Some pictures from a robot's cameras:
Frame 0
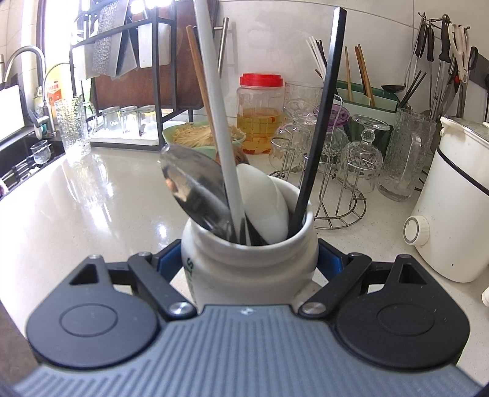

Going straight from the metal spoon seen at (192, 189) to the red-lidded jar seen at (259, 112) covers 39.9 cm.
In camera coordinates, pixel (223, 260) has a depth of 8.7 cm.
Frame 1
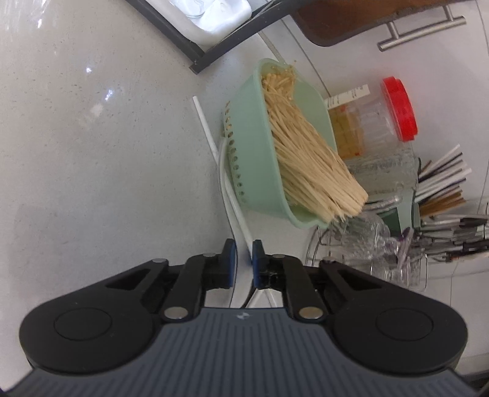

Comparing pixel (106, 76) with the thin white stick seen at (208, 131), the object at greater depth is the thin white stick seen at (208, 131).
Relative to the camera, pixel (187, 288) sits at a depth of 7.2 cm.
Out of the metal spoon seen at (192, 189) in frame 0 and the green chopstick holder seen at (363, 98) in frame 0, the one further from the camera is the green chopstick holder.
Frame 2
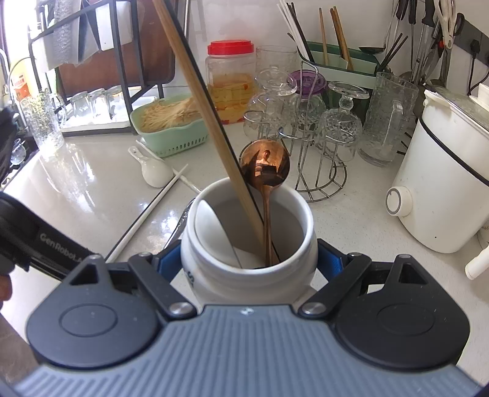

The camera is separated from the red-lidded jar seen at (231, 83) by 41.4 cm.
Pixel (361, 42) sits 37.8 cm from the camera.
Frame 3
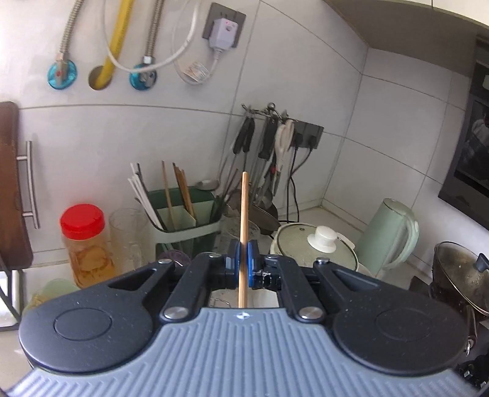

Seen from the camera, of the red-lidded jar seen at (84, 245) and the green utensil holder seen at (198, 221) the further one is the green utensil holder.
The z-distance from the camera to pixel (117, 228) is 37.1 cm.
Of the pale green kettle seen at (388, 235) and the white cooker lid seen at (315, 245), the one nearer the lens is the white cooker lid.
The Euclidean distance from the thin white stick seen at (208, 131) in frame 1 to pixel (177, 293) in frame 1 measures 14.3 cm.
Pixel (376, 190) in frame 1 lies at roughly 29.9 cm from the camera.
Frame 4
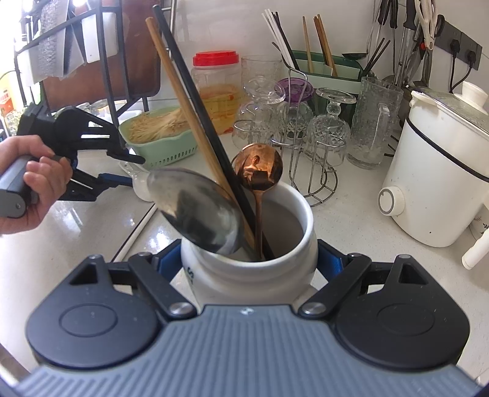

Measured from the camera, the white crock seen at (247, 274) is 8.6 cm away.
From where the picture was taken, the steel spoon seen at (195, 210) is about 8.1 cm away.
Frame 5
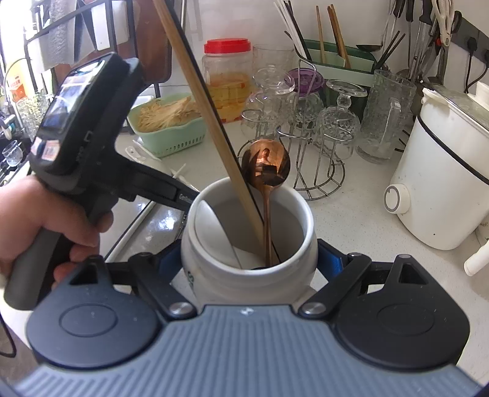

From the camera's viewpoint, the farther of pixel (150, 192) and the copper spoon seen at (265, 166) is pixel (150, 192).
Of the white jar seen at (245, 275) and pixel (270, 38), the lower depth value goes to the white jar seen at (245, 275).
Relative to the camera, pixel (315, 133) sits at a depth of 34.9 cm.
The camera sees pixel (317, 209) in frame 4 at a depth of 29.9 cm.
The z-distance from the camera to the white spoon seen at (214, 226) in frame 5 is 10.3 cm.
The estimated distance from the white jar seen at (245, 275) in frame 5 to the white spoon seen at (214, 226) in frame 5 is 2.7 cm.
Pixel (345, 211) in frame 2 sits 28.8 cm from the camera.
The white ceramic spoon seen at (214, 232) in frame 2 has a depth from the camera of 10.1 cm.
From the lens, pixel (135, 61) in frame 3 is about 33.2 cm away.
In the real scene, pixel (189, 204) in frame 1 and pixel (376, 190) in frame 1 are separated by 27.1 cm, point to point.
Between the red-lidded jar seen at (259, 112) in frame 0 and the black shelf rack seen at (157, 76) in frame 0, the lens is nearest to the black shelf rack.
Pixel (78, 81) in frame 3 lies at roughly 28.5 cm from the camera.
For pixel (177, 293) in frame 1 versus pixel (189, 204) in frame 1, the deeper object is pixel (189, 204) in frame 1.
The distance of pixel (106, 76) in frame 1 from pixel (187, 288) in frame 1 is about 14.4 cm.
